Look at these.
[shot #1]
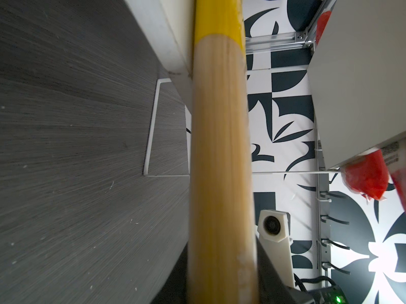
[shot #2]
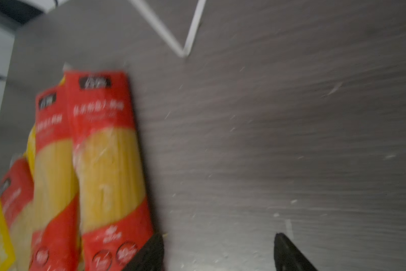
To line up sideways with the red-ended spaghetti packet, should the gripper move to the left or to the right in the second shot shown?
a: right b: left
b

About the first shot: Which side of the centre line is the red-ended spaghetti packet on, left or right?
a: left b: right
b

